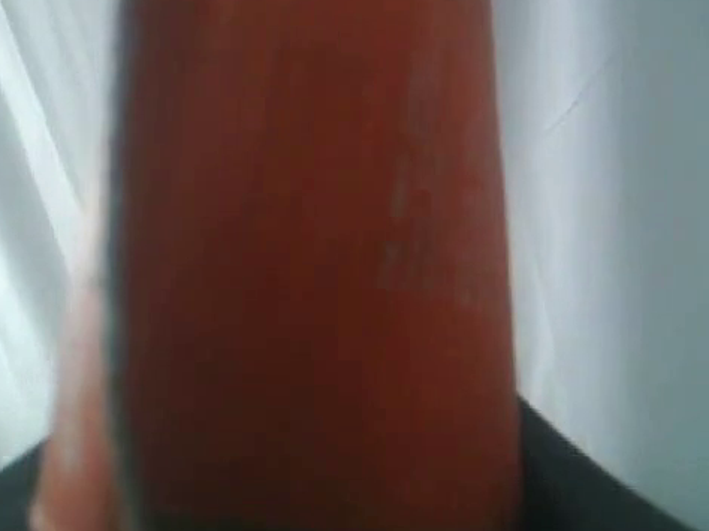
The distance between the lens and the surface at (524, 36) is 56 cm.
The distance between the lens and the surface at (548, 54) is 56 cm.
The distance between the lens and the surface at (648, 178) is 57 cm.
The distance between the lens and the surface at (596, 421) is 70 cm.
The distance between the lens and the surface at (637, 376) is 66 cm.
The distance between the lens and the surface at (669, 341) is 63 cm.
